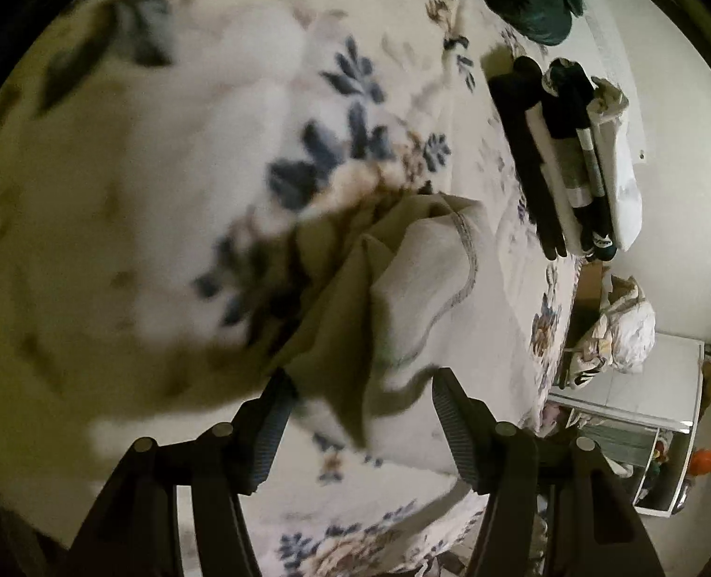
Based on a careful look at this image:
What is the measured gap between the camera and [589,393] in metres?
1.633

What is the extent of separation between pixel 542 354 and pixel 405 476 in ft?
1.264

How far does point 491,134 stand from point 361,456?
315mm

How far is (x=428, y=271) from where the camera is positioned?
11.0 centimetres

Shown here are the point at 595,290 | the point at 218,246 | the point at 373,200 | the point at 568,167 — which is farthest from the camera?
the point at 595,290

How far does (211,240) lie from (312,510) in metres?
0.174

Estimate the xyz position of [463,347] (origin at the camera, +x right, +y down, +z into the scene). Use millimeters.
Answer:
(57, 31, 141)

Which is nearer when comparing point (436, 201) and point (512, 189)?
point (436, 201)

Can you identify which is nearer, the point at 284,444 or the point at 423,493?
the point at 284,444

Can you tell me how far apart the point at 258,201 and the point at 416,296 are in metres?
0.071

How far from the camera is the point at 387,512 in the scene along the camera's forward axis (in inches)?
7.88

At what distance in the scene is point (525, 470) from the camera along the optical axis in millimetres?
54

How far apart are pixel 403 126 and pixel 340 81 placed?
0.051m

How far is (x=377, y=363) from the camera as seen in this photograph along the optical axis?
11.1 centimetres

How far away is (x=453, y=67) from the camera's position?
0.189 metres

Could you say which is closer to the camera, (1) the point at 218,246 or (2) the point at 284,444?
(1) the point at 218,246

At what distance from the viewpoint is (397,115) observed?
0.488ft

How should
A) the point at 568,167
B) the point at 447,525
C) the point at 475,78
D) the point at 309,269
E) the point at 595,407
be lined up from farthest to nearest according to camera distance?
the point at 595,407
the point at 447,525
the point at 568,167
the point at 475,78
the point at 309,269

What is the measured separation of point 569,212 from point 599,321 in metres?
1.569

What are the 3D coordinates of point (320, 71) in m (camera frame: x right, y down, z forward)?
(-0.018, -0.106, 0.109)

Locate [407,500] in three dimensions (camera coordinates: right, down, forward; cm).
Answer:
(4.9, 20.2, 21.5)

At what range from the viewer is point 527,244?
1.067 feet

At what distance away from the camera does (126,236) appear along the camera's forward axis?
2.80 inches
